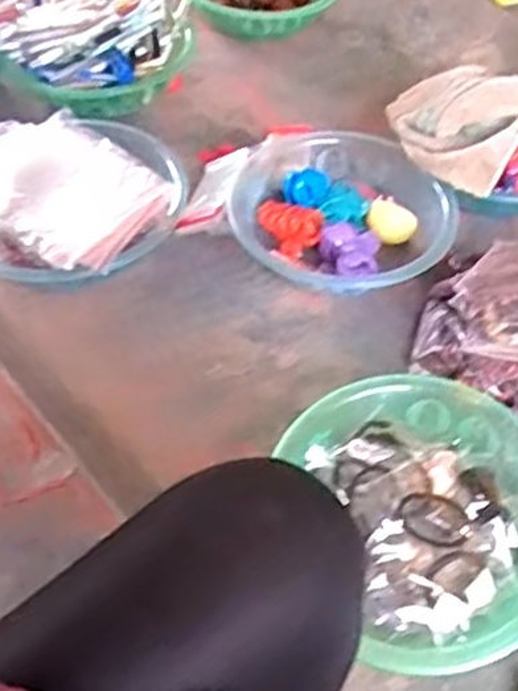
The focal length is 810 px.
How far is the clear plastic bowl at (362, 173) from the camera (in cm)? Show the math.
Endpoints: (225, 211), (460, 212)
True size ≈ 25.7 cm
Size in pixels = sqrt((460 - 225)^2 + (212 - 211)^2) = 235 px
Depth = focal length * true size / size in pixels = 810 * 25.7 / 235 = 88.6 cm
